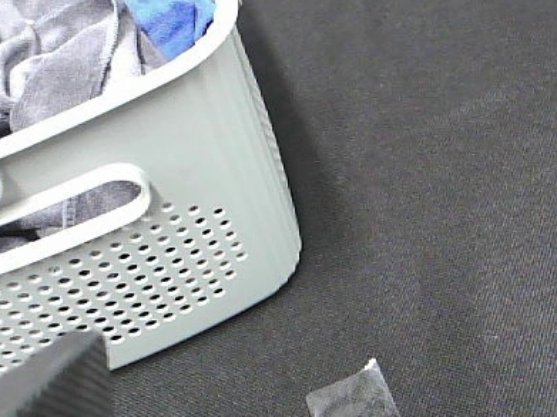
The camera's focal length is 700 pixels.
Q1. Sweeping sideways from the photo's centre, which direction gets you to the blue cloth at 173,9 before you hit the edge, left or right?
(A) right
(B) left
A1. B

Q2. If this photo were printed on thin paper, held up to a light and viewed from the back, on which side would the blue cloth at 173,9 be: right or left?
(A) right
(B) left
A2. A

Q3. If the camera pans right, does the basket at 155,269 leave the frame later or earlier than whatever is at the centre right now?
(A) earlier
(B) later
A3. A

